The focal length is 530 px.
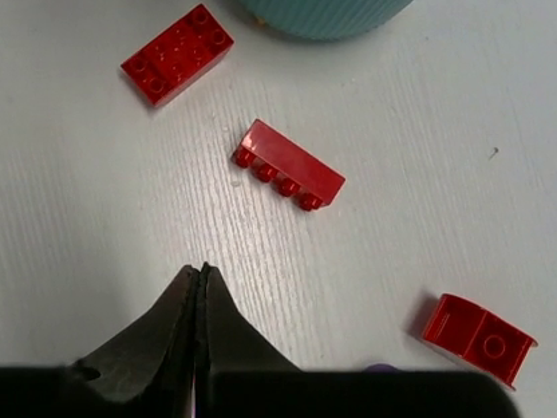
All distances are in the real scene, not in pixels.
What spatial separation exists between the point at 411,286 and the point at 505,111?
137 mm

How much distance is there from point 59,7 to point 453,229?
0.29m

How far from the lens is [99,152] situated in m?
0.31

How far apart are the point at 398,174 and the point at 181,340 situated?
282mm

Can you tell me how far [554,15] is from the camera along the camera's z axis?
390mm

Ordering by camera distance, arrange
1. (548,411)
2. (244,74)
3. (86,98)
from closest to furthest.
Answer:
(86,98), (244,74), (548,411)

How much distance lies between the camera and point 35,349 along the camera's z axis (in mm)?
296

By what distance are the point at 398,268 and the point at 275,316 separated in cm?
8.7

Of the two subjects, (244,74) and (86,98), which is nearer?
(86,98)

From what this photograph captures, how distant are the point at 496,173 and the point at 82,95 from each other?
27.6 cm

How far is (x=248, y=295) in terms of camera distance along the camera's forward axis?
0.33 meters

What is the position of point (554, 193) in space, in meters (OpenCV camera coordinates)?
(0.188, -0.010, 0.378)

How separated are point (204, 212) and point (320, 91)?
11.0 cm

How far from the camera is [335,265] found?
1.116ft

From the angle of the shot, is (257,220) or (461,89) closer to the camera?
(257,220)

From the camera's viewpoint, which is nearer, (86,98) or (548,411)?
(86,98)

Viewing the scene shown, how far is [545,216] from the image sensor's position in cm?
37.5

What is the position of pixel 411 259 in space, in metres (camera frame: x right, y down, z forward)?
(0.086, 0.033, 0.352)

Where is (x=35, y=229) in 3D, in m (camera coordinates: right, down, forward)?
(-0.146, 0.012, 0.302)

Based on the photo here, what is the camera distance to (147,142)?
321mm

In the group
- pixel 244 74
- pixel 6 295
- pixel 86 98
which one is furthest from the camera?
pixel 244 74

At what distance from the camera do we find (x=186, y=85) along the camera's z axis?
0.32m

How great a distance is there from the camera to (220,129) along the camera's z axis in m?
0.33
